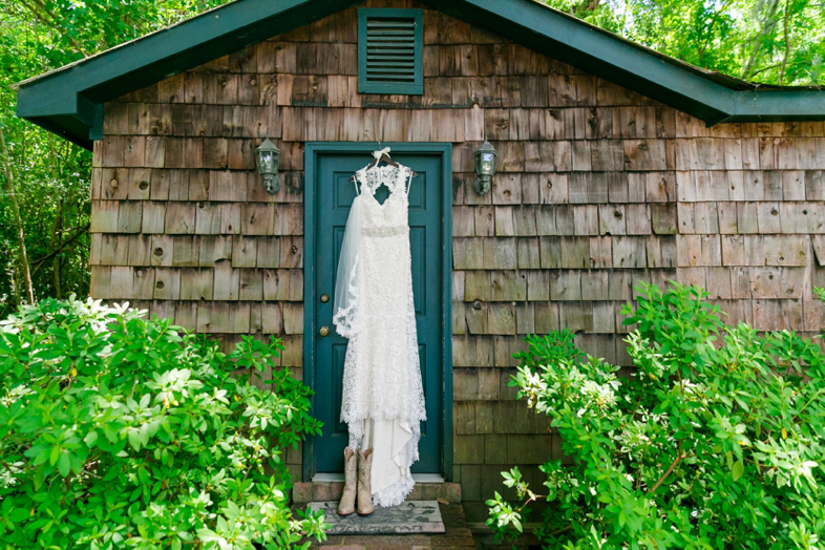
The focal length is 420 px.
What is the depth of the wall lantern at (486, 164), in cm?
267.9
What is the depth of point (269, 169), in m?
2.641
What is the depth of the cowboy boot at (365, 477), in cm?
250.8
